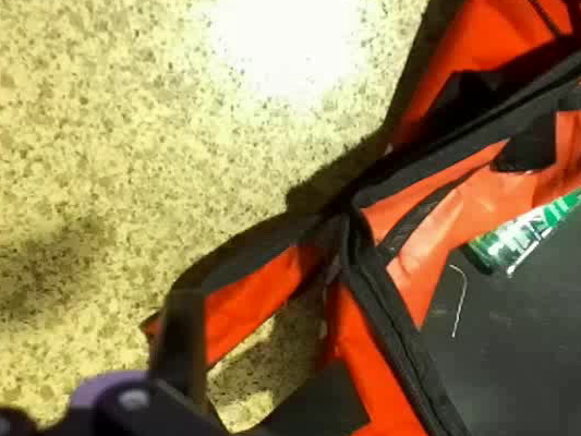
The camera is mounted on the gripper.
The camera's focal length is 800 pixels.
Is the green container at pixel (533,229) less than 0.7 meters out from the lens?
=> Yes
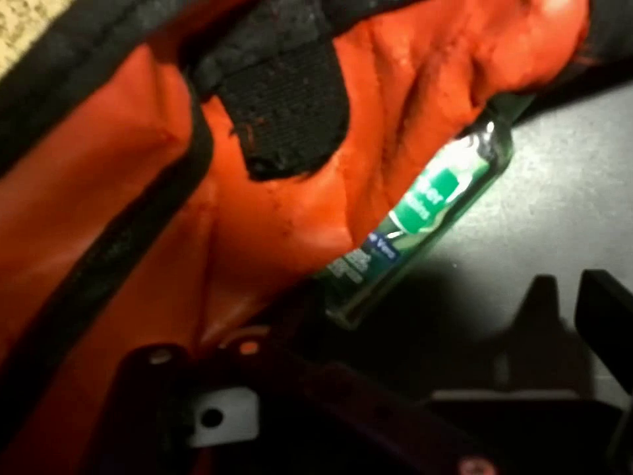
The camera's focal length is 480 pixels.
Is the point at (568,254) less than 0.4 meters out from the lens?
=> Yes
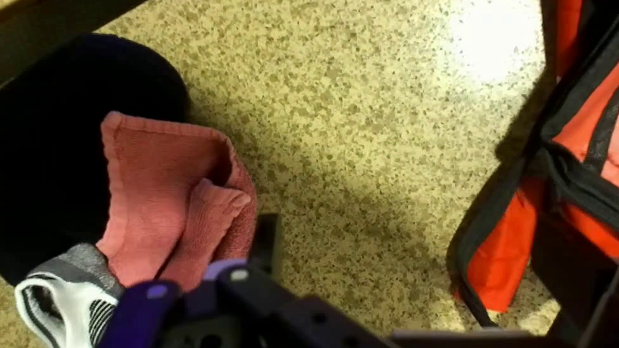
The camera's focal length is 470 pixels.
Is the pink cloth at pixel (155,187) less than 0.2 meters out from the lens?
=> No
